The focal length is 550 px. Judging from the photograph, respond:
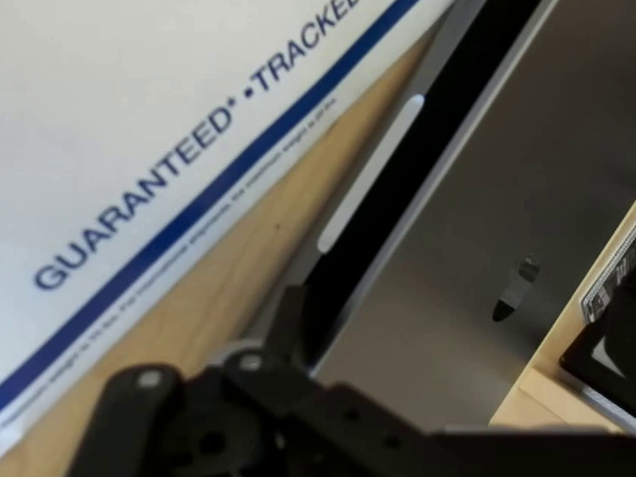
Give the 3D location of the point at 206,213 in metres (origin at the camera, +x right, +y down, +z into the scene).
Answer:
(-0.028, -0.006, 0.141)

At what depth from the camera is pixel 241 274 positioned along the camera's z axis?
16.1 cm

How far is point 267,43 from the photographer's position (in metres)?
0.127

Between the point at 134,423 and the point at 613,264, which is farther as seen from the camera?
the point at 613,264

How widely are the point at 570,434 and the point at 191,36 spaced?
0.105 metres

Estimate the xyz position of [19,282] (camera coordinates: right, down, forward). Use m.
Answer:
(-0.061, 0.009, 0.118)

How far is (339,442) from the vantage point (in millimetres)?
84

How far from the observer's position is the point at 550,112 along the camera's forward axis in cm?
20.0

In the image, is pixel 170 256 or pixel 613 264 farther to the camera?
pixel 613 264

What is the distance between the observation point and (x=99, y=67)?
107 millimetres

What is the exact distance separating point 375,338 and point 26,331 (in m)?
0.107

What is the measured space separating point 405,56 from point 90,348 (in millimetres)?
116

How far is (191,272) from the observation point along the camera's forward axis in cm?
14.8

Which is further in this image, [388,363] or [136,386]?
[388,363]

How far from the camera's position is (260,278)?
0.551ft

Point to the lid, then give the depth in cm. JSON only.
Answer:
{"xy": [447, 249], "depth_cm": 19.5}

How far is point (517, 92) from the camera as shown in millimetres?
175

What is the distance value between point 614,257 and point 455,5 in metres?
0.273
